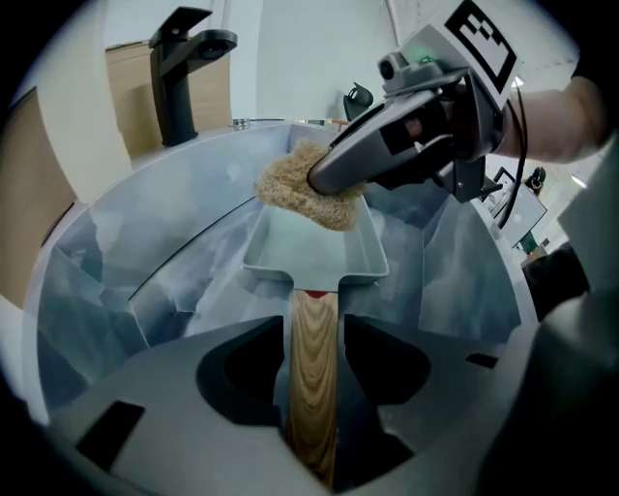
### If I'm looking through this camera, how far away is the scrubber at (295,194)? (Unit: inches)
roughly 4.2 in

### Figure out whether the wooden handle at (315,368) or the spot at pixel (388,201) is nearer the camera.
the wooden handle at (315,368)

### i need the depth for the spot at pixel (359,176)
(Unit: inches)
roughly 3.6 in

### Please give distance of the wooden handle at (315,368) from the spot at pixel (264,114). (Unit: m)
roughly 0.867 m

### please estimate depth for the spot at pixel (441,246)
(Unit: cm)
roughly 17.4 cm

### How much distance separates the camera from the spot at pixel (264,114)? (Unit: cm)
roughly 53.8 cm

